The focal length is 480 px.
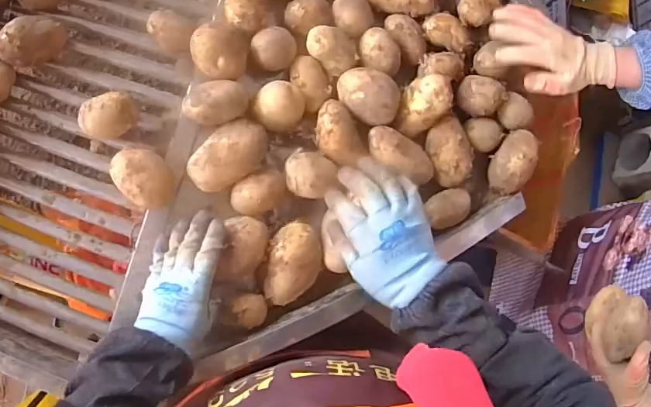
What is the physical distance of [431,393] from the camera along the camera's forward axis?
0.292 meters

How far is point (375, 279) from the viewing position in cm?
43.6

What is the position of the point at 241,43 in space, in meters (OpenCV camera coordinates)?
(-0.089, -0.175, 0.494)

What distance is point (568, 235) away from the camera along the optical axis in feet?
2.593

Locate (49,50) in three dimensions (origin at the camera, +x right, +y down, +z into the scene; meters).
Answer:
(-0.304, -0.166, 0.443)

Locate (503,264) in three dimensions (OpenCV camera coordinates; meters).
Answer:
(0.396, 0.143, 0.991)

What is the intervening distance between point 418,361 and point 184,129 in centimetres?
35.6

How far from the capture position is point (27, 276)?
468 millimetres

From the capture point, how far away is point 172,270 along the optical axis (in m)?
0.465

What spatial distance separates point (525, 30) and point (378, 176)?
0.956ft

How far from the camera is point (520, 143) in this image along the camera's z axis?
1.867 feet

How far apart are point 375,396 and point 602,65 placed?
0.500 meters

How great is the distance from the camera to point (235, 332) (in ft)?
1.598

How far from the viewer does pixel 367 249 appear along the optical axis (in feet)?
1.390

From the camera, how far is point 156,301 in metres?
0.448
